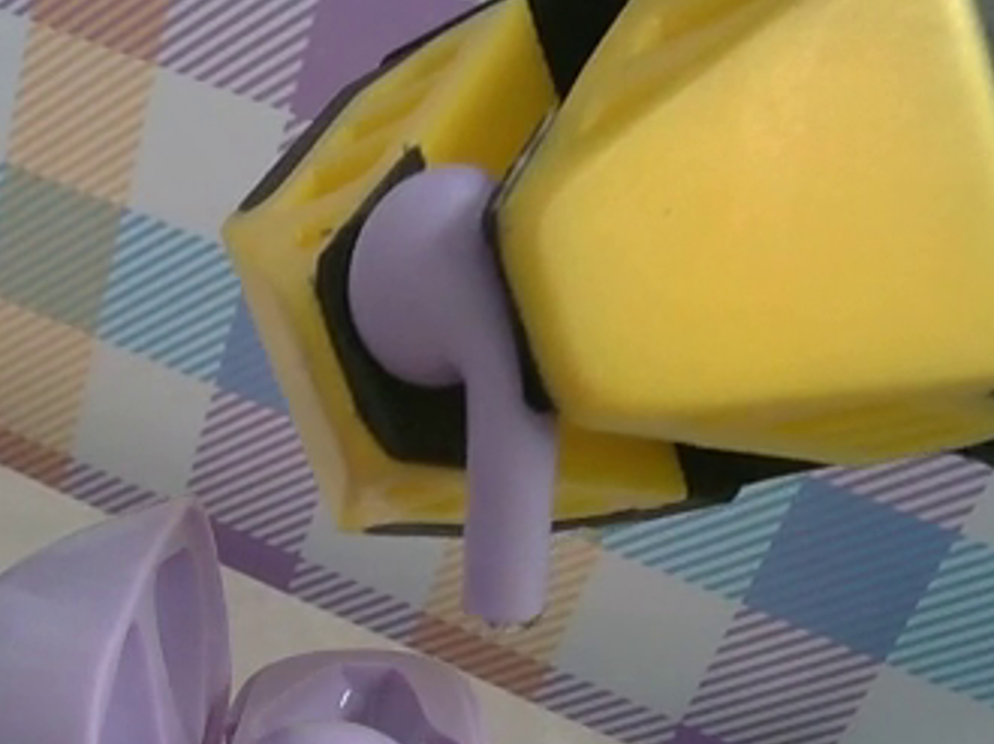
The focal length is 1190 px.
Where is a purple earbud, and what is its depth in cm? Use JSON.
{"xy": [426, 284], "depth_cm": 7.8}
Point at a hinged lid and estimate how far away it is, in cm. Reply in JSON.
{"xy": [70, 712], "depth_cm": 6.5}
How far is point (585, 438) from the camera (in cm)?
11.4
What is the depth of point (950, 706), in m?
0.683
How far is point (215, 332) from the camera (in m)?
0.752
